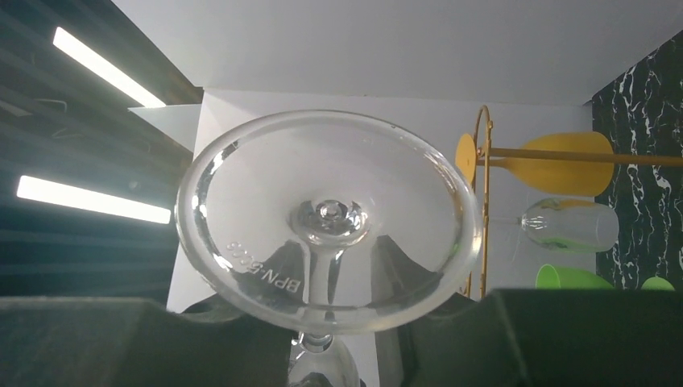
Estimate the distance that separates the point at (578, 329) and the point at (209, 19).
[A] 37.4 centimetres
[B] 75.7 centimetres
[C] 153.6 centimetres
[B]

I'm trying to tell which is farther from the camera, the point at (231, 314) or the point at (209, 19).
[A] the point at (231, 314)
[B] the point at (209, 19)
[B]

I need to know which of the point at (633, 161) and the point at (109, 68) is farther from the camera.
[A] the point at (109, 68)
[B] the point at (633, 161)
[A]

